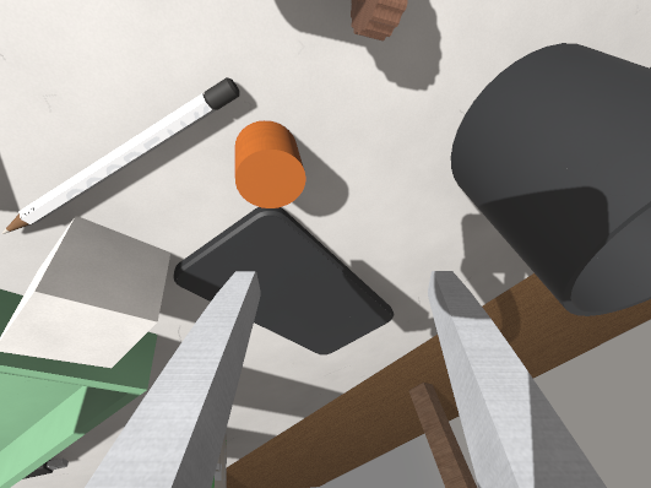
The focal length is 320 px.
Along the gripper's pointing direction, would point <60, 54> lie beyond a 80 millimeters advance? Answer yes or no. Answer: No.
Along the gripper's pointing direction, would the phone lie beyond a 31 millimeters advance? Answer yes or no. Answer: Yes.
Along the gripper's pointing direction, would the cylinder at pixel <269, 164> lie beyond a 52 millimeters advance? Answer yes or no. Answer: No.
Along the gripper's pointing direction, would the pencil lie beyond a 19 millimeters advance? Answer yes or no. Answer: Yes.
